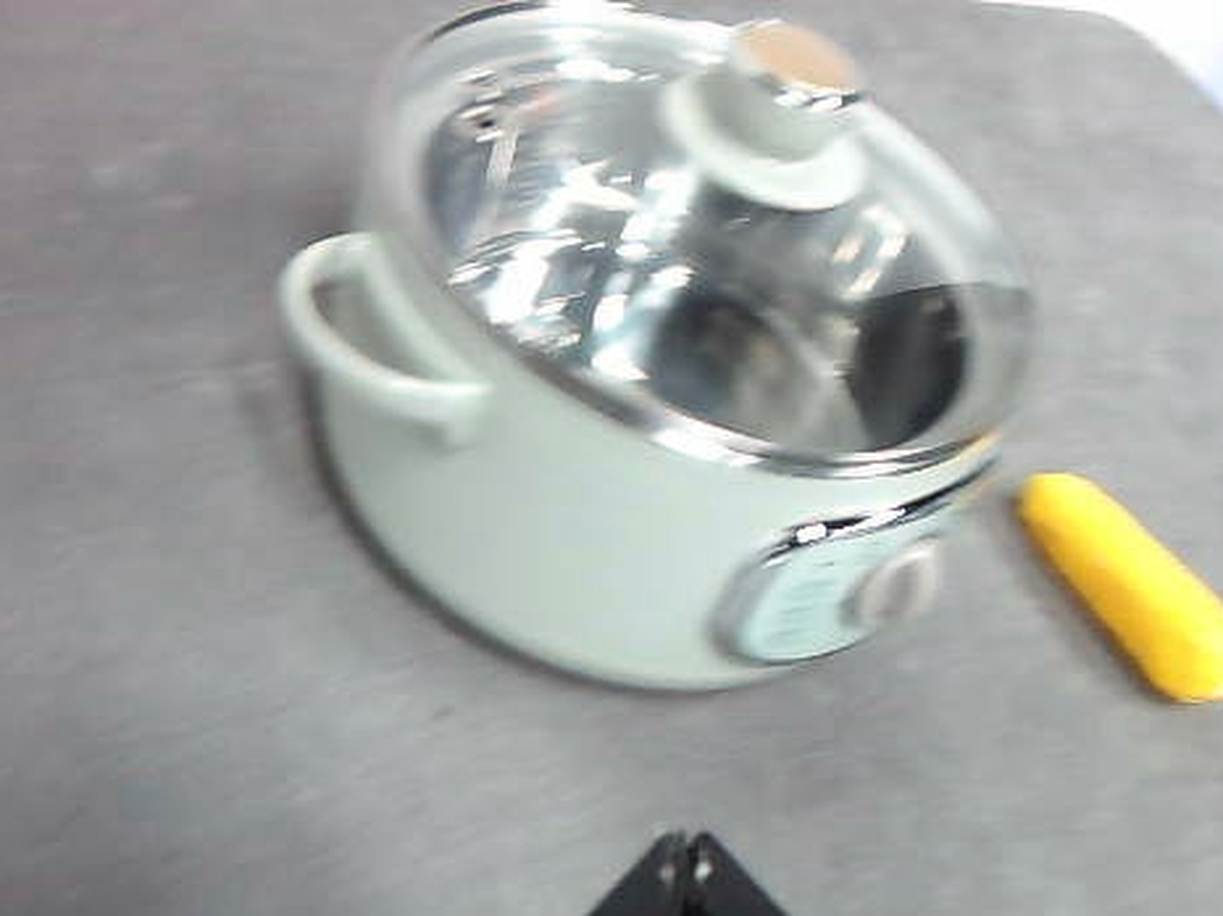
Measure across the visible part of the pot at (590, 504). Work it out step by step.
Actual span ≈ 21.5 cm
Opposite edges: (360, 192), (965, 495)
Span in pixels = √((965 - 360)² + (495 - 192)²) = 677 px
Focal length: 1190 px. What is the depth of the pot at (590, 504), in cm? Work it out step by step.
Depth = focal length · actual span / span in pixels = 1190 · 21.5 / 677 = 37.8 cm
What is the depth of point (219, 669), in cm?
40.8
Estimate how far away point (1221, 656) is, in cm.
52.7
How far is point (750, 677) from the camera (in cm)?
44.0
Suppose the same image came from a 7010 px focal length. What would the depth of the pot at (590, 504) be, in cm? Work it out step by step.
Depth = focal length · actual span / span in pixels = 7010 · 21.5 / 677 = 222.6 cm
